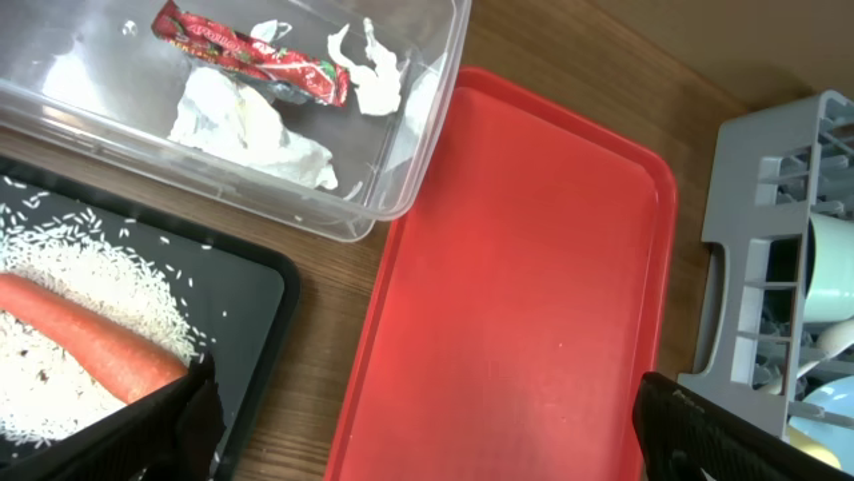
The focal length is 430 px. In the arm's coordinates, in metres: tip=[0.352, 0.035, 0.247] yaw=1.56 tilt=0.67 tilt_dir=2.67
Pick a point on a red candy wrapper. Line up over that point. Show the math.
Red candy wrapper: at (247, 50)
Going straight down, the gripper lands at: (313, 326)
Error right in the image ≈ -0.059 m
Error up in the image ≈ 0.195 m
Image right, in the arm's axes = (cos(yaw), sin(yaw)) = (cos(1.56), sin(1.56)) = (0.011, 1.000)
Image up, in the arm's axes = (-sin(yaw), cos(yaw)) = (-1.000, 0.011)
Move = error right * image right + error up * image up = -0.059 * (0.011, 1.000) + 0.195 * (-1.000, 0.011) = (-0.196, -0.057) m
New position = tip + move = (0.352, 0.035) + (-0.196, -0.057) = (0.156, -0.022) m
Length of the move = sqrt((-0.196)^2 + (-0.057)^2) = 0.204 m
Lined up before moving (within 0.02 m)? 0.204 >= 0.02, so no
